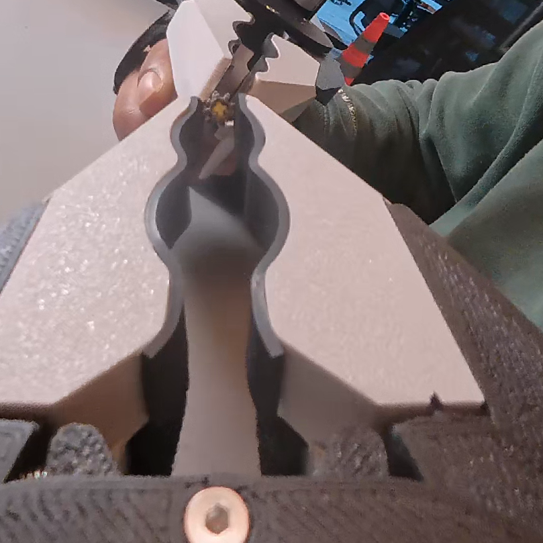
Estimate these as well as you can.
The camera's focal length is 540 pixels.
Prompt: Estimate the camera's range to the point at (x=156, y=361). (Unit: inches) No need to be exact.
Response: 3 inches

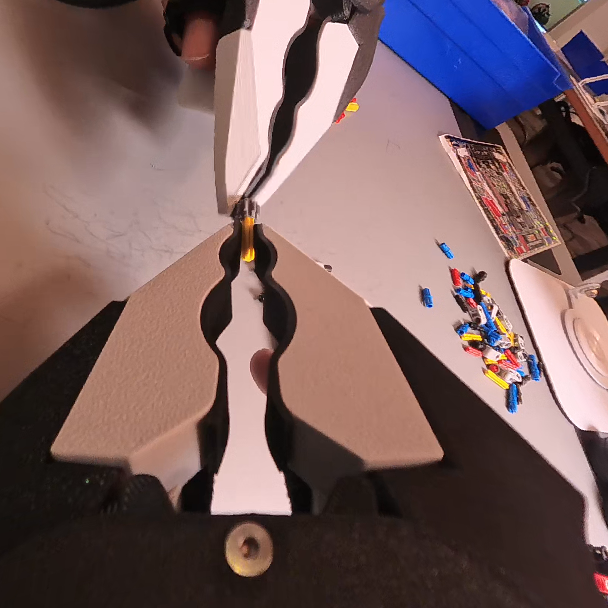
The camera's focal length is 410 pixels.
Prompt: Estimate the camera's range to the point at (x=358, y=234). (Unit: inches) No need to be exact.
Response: 12 inches

